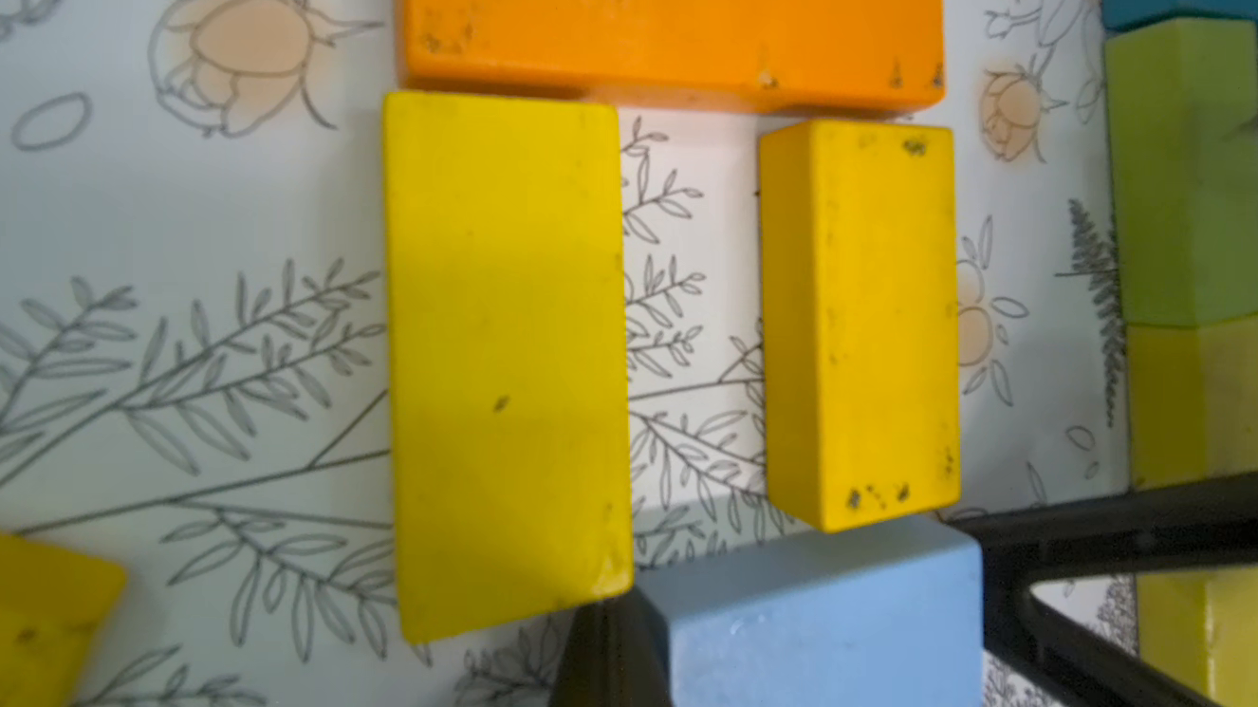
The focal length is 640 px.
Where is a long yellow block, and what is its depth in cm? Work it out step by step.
Location: (503, 173)
Edges: (391, 367), (623, 360)
Size in pixels = √((623 − 391)² + (367 − 360)²) = 232 px
True size ≈ 2.9 cm
Depth = focal length × true size ÷ size in pixels = 640 × 2.9 ÷ 232 = 8.0 cm
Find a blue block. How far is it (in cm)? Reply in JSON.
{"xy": [819, 636], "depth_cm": 9.4}
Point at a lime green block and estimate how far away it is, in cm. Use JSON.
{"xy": [1186, 63], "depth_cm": 13.1}
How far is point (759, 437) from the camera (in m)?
0.11
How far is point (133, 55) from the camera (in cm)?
7.6
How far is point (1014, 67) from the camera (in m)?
0.13
